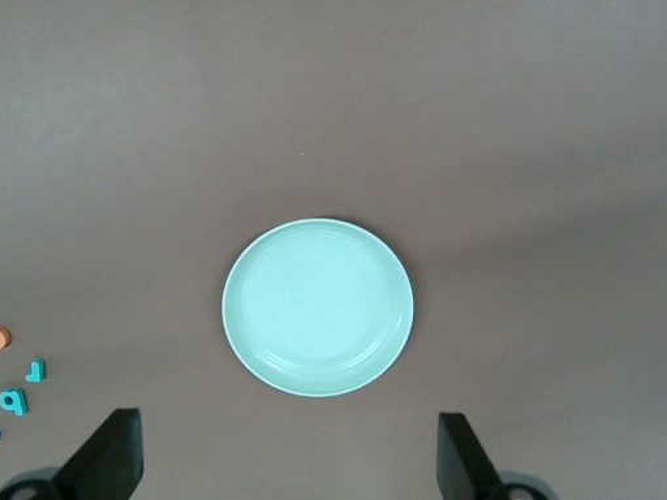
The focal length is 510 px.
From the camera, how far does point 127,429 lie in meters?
0.138

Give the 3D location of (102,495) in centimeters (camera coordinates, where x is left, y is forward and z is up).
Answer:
(5.7, 12.4, -6.1)

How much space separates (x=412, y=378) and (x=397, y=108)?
0.974 feet

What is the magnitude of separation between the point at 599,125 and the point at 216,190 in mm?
389

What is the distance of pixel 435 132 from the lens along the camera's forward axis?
1.634 feet

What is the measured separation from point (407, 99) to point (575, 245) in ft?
0.775

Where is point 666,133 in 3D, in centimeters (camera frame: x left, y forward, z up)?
(-33.3, 50.2, 11.7)

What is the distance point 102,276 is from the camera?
53.5 centimetres

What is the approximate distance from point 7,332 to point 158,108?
0.305 metres

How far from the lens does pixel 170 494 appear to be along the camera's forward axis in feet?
2.021

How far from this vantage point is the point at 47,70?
0.476 m

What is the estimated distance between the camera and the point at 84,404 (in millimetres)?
579

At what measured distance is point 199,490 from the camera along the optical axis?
24.20 inches

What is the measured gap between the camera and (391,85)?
1.591 ft

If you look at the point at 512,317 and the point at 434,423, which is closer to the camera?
the point at 512,317

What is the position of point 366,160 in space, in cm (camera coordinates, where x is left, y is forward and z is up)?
(-3.3, 50.5, 9.0)

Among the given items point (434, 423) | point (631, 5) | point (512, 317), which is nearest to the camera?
point (631, 5)

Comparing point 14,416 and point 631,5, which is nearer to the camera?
point 631,5

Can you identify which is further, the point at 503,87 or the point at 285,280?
the point at 285,280

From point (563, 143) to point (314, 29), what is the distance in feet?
0.886

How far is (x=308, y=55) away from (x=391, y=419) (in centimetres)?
41.0

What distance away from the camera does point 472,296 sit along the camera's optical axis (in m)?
0.547

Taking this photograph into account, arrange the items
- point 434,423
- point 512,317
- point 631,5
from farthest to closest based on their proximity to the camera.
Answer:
point 434,423, point 512,317, point 631,5
